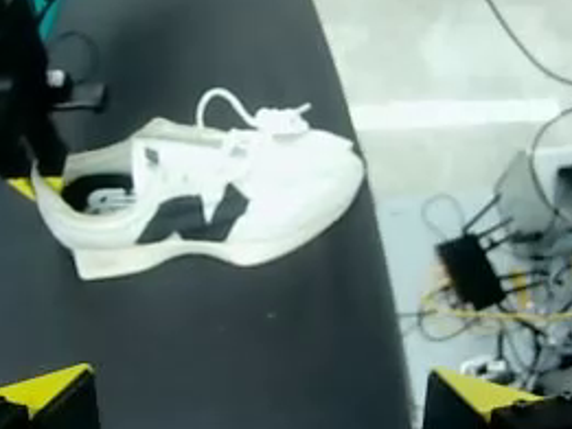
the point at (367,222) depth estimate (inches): 18
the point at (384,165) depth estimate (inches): 55
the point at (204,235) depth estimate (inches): 15
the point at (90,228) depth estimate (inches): 14
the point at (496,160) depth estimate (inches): 56
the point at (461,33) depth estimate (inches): 68
